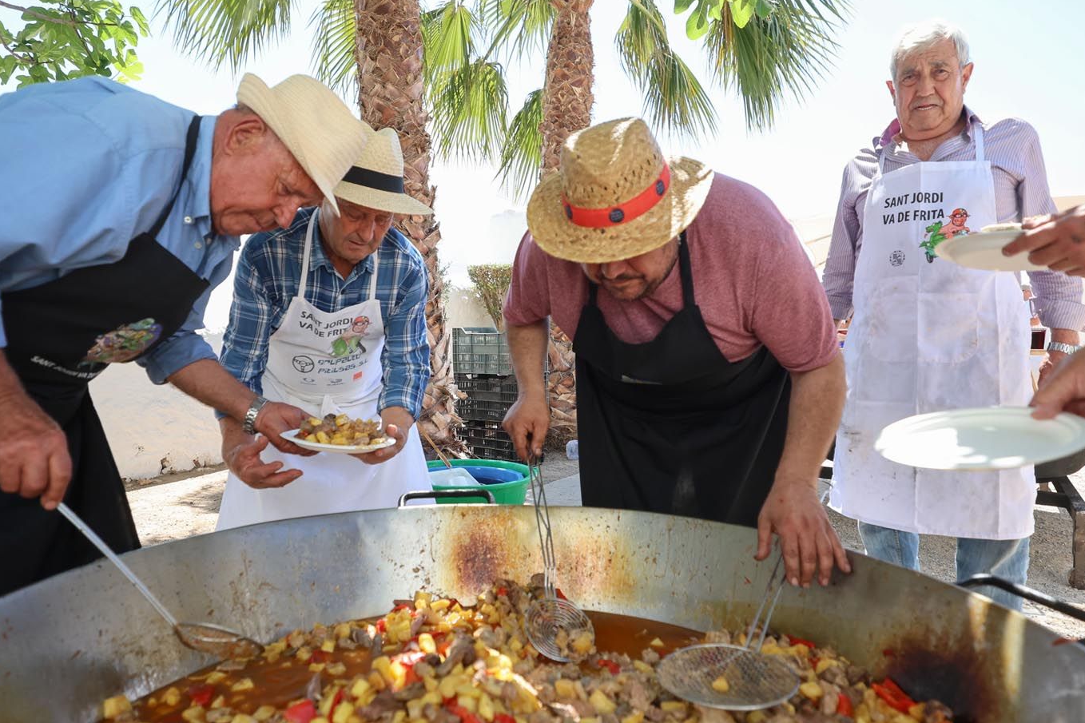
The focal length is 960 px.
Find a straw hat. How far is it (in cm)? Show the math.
Location: (614, 196)
Edges: (528, 221), (705, 167)
Size in pixels = sqrt((705 - 528)**2 + (221 - 167)**2) = 185 px
Actual size ~ 27.3 cm
Depth = focal length * actual size / size in pixels = 960 * 27.3 / 185 = 141.7 cm
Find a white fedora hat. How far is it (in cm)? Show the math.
Location: (308, 125)
Edges: (247, 74), (351, 165)
Size in pixels = sqrt((351 - 247)**2 + (165 - 74)**2) = 138 px
Actual size ~ 20.7 cm
Depth = focal length * actual size / size in pixels = 960 * 20.7 / 138 = 144.0 cm
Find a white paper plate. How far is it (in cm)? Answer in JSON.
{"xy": [982, 438], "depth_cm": 102.8}
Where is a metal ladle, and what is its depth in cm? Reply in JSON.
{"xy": [183, 632], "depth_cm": 131.9}
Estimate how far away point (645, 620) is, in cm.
147.7
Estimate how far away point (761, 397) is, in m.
1.644
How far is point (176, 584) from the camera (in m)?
1.333
